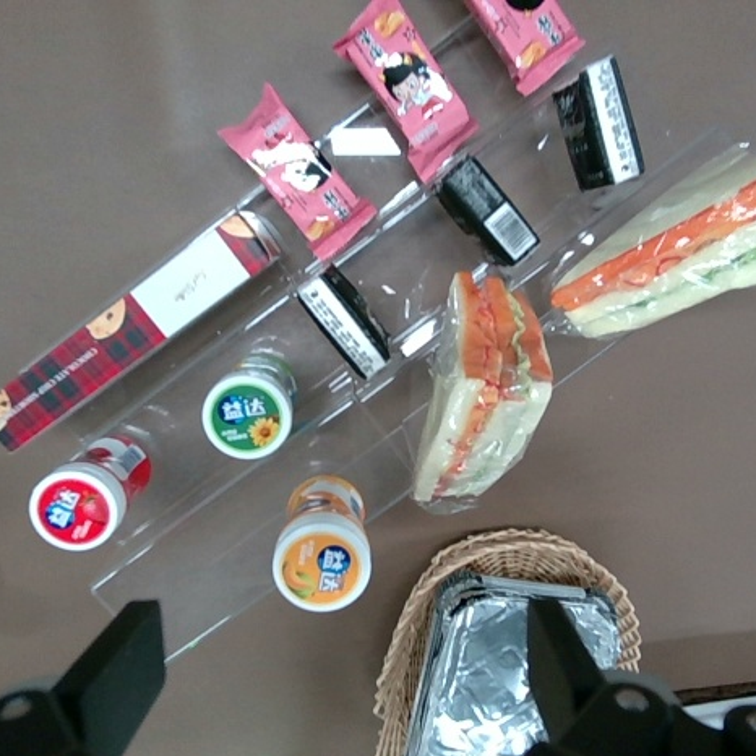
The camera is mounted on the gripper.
(1) If you traced a finger across the picture starting from its right side, would it hit the small dark packet located at [471, 195] after the sandwich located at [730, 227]?
Solution: yes
(2) If a robot misplaced the small dark packet located at [471, 195] onto the sandwich's location, which direction in the image fixes it, left or right?
Solution: left
